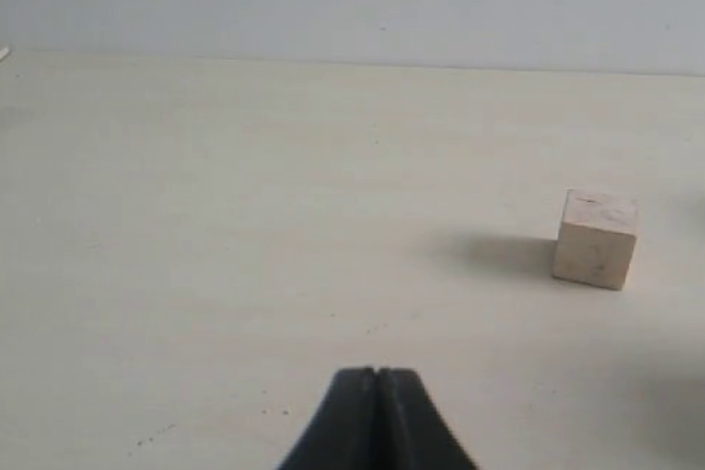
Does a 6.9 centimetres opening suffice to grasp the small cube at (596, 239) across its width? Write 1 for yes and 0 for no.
1

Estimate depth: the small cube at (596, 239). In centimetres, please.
39.5 centimetres

